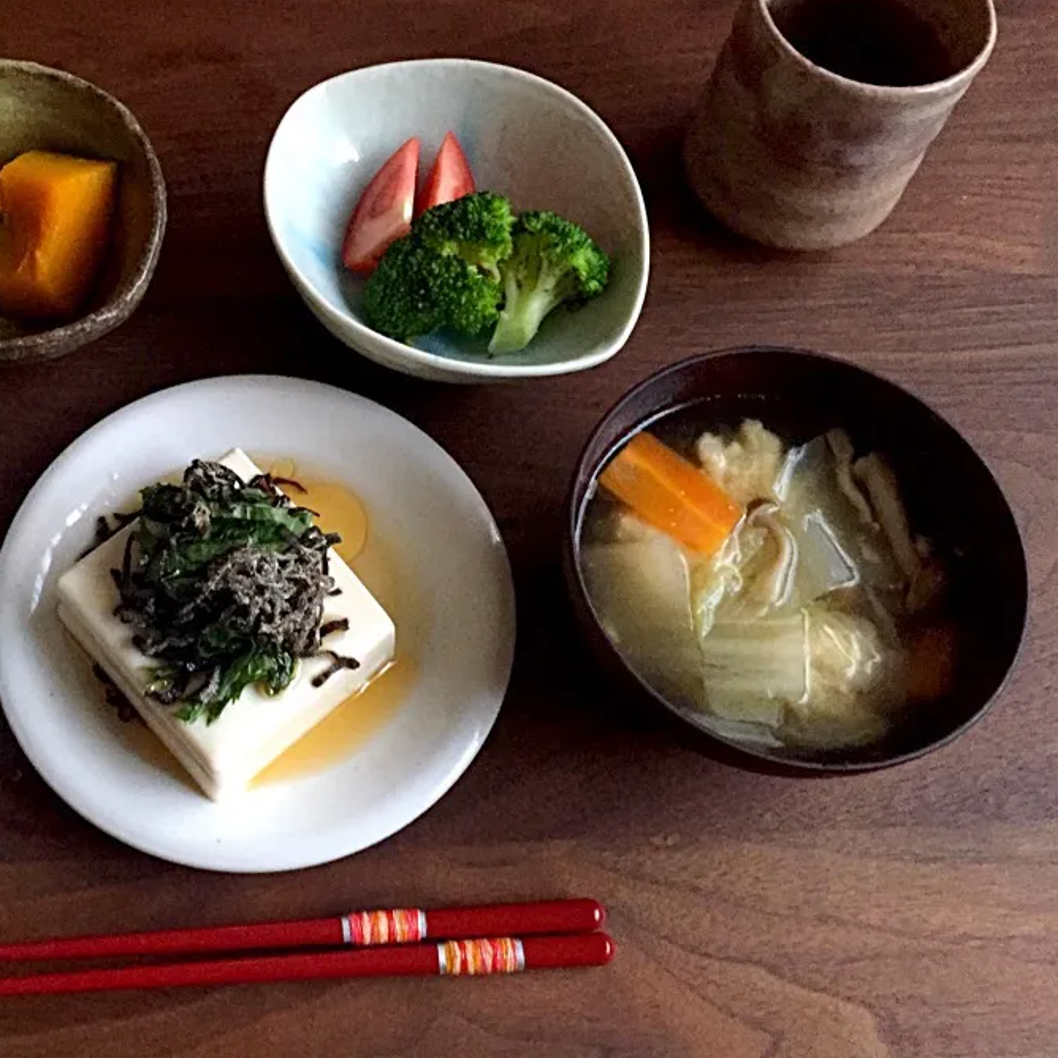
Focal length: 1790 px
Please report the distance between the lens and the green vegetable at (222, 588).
That's 19.9 in.

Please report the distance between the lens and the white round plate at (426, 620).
That's 21.5 in.

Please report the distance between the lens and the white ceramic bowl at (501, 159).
That's 23.6 in.

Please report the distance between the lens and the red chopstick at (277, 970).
That's 19.5 in.

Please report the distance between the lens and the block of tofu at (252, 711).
That's 19.9 in.

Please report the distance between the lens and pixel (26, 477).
That's 22.2 in.

